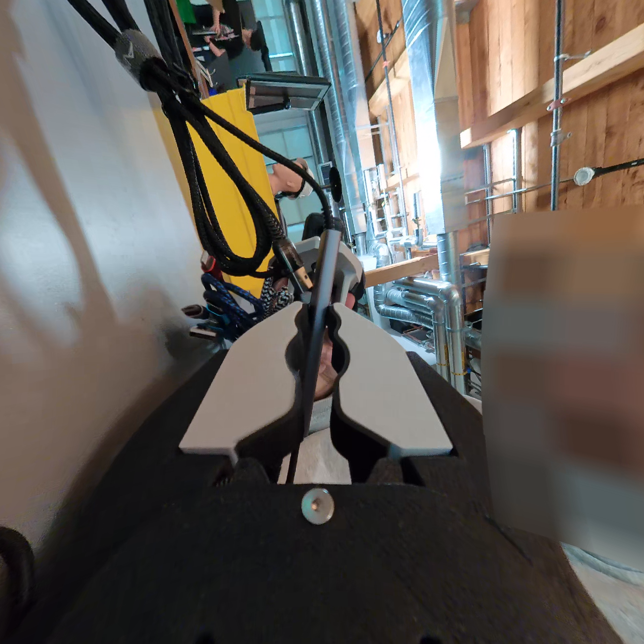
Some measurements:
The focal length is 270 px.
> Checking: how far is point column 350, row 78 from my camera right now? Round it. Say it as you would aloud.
four hundred seventeen centimetres
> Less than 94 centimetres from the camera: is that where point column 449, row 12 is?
no
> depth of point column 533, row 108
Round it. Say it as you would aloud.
two hundred eight centimetres
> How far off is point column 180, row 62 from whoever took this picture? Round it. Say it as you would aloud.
fourteen centimetres
